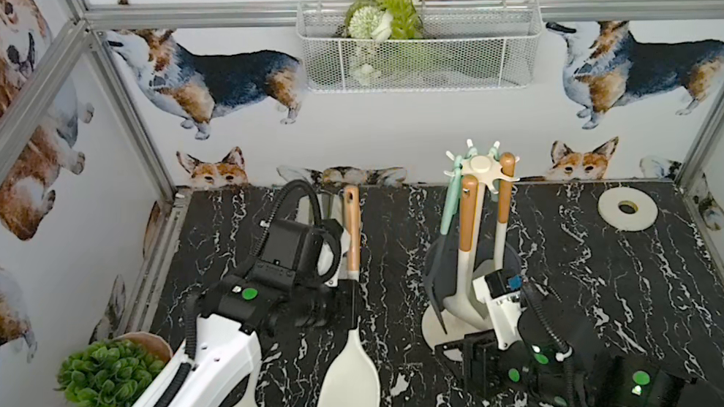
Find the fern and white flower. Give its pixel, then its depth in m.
(391, 13), 0.831 m
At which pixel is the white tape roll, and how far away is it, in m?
(645, 215), 1.180 m
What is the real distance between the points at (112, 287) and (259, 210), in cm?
32.5
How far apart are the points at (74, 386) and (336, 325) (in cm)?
38.0
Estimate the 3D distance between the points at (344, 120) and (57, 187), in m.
0.530
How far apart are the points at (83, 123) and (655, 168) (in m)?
1.180
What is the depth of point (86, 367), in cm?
76.5
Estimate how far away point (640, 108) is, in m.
1.129
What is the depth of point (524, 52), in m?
0.989
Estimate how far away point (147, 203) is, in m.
1.202
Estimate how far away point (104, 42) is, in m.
0.974
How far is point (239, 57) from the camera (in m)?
1.012
